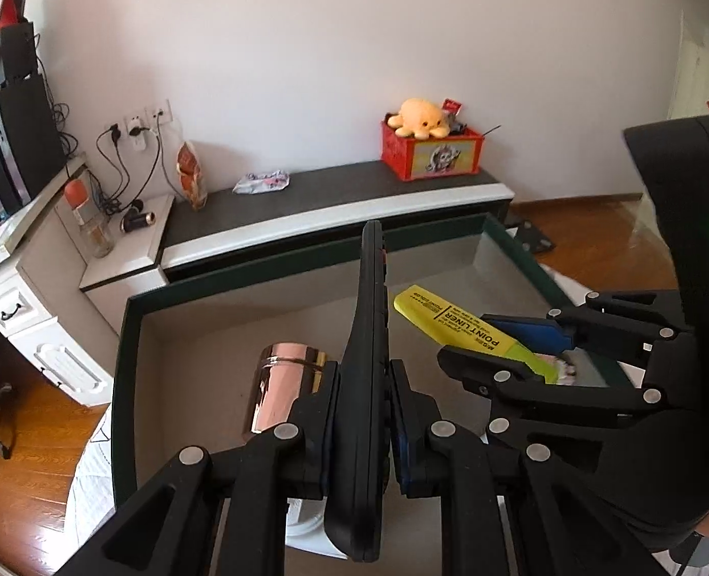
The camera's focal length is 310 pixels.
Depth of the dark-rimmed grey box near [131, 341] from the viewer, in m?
0.164 metres
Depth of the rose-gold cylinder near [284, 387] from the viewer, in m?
0.144 metres
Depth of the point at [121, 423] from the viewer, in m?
0.124 metres
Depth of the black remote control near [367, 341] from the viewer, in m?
0.104 metres
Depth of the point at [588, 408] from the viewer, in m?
0.072 metres
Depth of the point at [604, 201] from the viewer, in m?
1.817 metres
